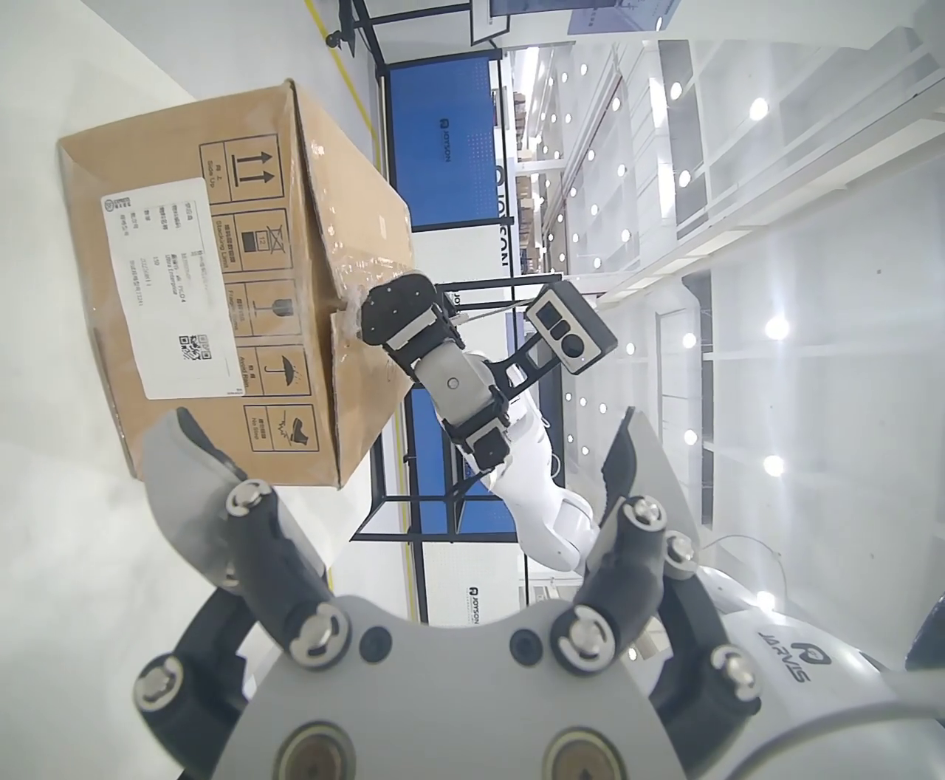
(1) How long is the white shipping label physically? No need to be exact.
Solution: 13 centimetres.
(2) Give the depth of the cardboard box relative to the camera. No need to be exact.
Solution: 19 centimetres.
(3) In this picture, how far from the camera is the white shipping label? No need to be exact.
Solution: 20 centimetres.
